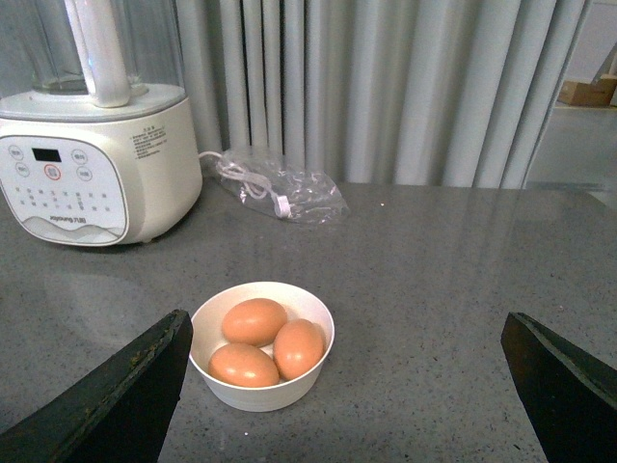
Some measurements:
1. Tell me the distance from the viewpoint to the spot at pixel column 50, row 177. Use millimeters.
The spot at pixel column 50, row 177 sits about 419 mm away.
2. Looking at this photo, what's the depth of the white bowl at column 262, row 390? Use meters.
That's 0.266 m.
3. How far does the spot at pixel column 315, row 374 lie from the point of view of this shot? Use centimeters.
Somewhere near 29.5 cm.
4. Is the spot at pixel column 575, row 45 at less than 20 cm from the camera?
no
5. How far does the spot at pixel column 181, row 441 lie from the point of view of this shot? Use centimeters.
It's about 27.9 cm away.
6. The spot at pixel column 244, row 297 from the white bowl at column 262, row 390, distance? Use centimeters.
Straight line: 10.7 cm.
